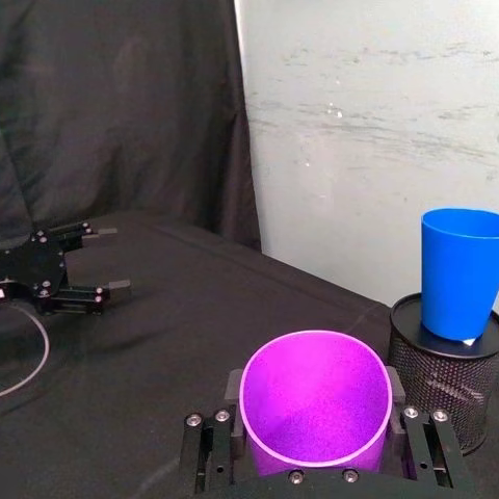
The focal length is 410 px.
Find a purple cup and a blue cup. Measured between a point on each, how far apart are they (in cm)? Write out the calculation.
Purple cup: at (315, 387), depth: about 17.1 cm
Blue cup: at (467, 243), depth: about 25.0 cm
Gap across the image: about 11.7 cm
Depth gap = 25.0 - 17.1 = 7.9 cm
Distance = sqrt(gap across the image^2 + depth gap^2) = sqrt(11.7^2 + 7.9^2) = 14.1 cm
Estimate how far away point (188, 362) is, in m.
0.417
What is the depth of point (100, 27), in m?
0.726
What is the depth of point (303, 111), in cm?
85.9
